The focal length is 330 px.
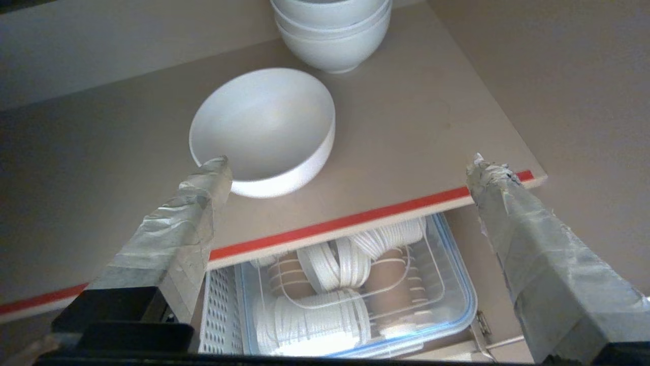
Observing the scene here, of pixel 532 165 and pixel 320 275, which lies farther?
pixel 320 275

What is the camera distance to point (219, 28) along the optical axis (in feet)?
1.27

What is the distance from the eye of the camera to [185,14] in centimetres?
36.7

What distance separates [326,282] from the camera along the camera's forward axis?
46.2cm

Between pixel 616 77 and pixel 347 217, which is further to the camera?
pixel 347 217

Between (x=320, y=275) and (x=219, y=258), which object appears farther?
(x=320, y=275)

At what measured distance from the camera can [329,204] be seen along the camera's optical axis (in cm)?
27.9

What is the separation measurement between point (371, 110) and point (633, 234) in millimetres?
217

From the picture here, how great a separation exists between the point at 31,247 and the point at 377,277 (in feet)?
1.31

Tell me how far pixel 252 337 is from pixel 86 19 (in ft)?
1.39

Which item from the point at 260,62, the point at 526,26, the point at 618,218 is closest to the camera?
the point at 618,218

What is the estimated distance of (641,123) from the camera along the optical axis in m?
0.17

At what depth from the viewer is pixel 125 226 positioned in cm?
30.0

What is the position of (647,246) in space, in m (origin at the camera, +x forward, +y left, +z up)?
(0.187, -0.187, -0.035)

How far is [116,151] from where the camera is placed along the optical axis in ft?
1.16

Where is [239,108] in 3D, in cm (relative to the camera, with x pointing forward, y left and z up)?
(29.4, 7.8, 7.0)

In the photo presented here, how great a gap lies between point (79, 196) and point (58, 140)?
4.00 inches

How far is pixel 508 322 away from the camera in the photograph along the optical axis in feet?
1.31

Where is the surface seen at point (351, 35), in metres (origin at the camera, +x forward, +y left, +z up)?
(0.301, -0.023, 0.139)

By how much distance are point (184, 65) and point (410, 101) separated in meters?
0.29

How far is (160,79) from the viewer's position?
0.41 metres

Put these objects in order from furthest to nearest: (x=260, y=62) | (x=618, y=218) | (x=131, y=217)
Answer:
(x=260, y=62) > (x=131, y=217) > (x=618, y=218)
